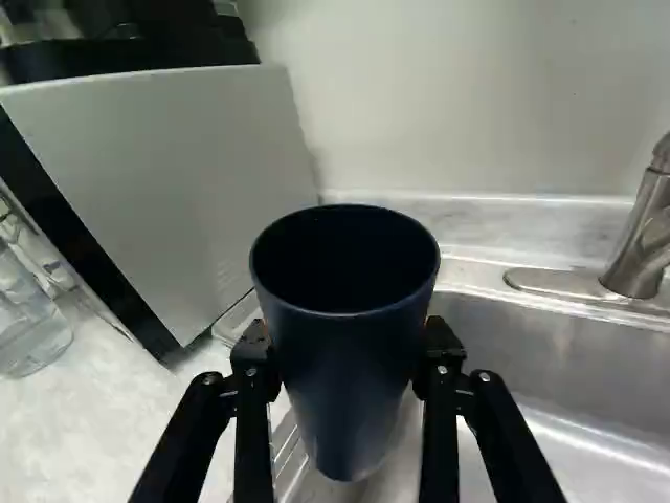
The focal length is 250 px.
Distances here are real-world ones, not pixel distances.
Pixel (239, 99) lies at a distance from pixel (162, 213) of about 185 millimetres.
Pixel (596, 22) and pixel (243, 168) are 466 millimetres apart.
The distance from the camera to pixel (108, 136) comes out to 228 millimetres.
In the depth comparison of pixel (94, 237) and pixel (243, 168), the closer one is pixel (94, 237).
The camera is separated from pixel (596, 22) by 265 millimetres.
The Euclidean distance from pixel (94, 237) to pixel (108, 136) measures 95 millimetres.
